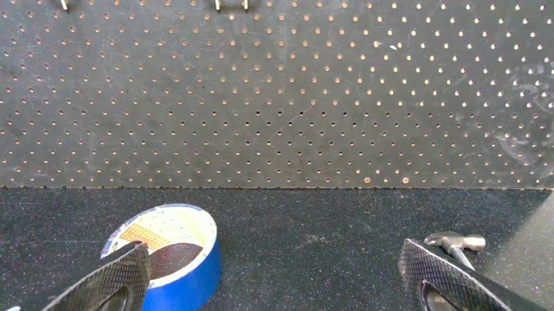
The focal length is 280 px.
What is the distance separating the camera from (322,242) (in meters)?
0.299

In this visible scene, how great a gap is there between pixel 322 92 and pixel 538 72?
247mm

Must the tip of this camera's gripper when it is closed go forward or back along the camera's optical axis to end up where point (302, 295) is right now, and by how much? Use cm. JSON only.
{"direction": "forward", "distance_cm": 14.6}

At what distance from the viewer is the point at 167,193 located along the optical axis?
36.9 cm

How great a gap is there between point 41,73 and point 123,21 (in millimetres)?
116

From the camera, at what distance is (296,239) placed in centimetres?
30.2

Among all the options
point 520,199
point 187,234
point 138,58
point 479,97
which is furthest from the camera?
point 520,199

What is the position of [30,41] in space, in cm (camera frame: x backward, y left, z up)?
(-30.1, 26.1, 12.6)

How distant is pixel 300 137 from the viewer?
0.351 m

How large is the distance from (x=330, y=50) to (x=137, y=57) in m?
0.212

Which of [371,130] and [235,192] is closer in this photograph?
[371,130]

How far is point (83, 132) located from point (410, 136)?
1.325 ft

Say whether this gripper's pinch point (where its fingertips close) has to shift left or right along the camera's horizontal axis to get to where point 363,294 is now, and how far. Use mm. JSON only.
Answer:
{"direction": "right", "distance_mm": 76}

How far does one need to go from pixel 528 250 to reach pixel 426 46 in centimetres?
23.9

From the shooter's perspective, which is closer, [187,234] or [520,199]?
[187,234]

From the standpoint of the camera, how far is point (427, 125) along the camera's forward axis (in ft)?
1.137

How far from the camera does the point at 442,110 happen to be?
33.8 cm

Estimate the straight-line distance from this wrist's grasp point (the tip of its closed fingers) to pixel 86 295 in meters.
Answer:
0.056

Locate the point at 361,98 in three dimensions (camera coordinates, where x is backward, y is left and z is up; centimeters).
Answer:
(-33.1, -10.1, 7.1)

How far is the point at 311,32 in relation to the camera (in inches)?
11.87

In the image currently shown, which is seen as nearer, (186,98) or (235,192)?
(186,98)

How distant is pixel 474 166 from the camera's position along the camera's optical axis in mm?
370

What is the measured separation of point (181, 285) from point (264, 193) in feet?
0.575

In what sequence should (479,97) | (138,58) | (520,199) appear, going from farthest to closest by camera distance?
(520,199) > (479,97) > (138,58)

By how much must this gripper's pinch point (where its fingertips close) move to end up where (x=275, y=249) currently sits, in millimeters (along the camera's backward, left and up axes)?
(-191, 0, -63)

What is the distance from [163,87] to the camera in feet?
1.060

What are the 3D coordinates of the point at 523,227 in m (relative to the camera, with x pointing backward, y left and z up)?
(-0.319, -0.281, -0.079)
